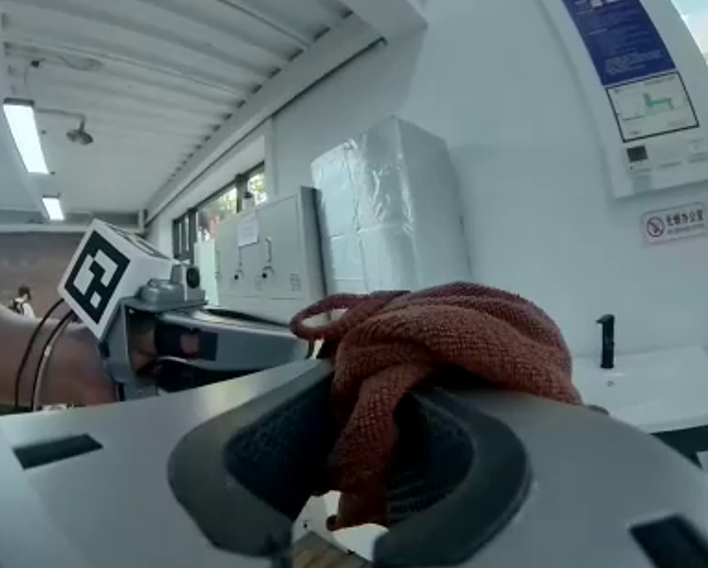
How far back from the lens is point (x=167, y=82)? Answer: 56.7 in.
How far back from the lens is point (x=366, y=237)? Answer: 36.8 in.
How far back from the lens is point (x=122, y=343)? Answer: 6.4 in.
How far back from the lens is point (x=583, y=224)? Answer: 32.5 in.
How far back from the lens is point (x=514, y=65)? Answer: 32.7 in.
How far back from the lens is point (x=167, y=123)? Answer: 77.3 in.
